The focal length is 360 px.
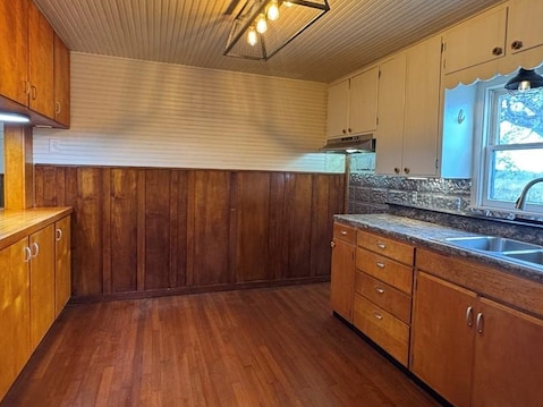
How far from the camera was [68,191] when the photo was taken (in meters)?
3.48

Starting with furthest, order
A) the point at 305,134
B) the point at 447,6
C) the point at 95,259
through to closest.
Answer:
the point at 305,134 → the point at 95,259 → the point at 447,6

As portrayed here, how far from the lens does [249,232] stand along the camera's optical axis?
4062 mm

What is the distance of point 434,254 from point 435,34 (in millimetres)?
1633

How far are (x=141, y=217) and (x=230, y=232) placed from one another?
0.94 m

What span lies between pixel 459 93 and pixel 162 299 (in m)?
3.26

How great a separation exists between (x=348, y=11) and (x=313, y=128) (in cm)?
194

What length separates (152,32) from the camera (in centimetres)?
286

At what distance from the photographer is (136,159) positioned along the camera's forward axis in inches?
145

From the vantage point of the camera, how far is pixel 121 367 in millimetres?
2473

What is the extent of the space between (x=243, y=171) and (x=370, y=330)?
210cm

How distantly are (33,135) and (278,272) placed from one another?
2.79 metres

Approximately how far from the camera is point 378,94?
3.22m

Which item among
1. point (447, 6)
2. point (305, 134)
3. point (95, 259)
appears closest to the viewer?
point (447, 6)

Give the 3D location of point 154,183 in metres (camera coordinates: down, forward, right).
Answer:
(-0.21, 3.71, -1.18)

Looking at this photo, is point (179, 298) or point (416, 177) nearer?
point (416, 177)

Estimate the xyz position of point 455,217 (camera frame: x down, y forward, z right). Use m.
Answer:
(0.10, 2.70, 1.40)

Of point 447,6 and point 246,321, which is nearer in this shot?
point 447,6

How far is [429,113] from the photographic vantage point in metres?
2.63

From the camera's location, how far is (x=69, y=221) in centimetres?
339

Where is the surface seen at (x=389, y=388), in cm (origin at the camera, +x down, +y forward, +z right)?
(114, 224, 73)

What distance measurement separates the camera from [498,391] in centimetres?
169
